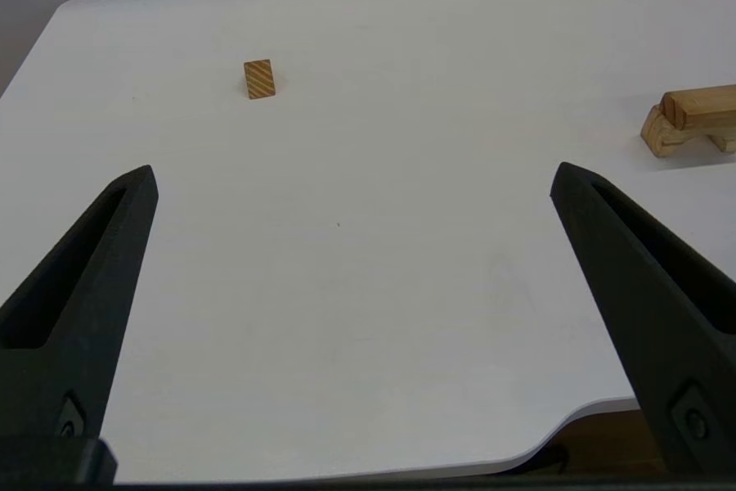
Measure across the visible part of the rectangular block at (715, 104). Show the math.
Physical size ≈ 3.0 cm
Edges: (714, 86), (718, 127)
Size in the image = √((718 − 714)² + (127 − 86)²) = 41 px
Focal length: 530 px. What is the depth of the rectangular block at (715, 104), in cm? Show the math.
Distance from the camera = focal length × physical size / size in the image = 530 × 3.0 / 41 = 38.8 cm
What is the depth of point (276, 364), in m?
0.30
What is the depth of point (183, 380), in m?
0.30
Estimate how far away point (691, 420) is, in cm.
7.8
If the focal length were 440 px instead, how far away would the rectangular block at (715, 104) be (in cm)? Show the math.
Distance from the camera = focal length × physical size / size in the image = 440 × 3.0 / 41 = 32.2 cm
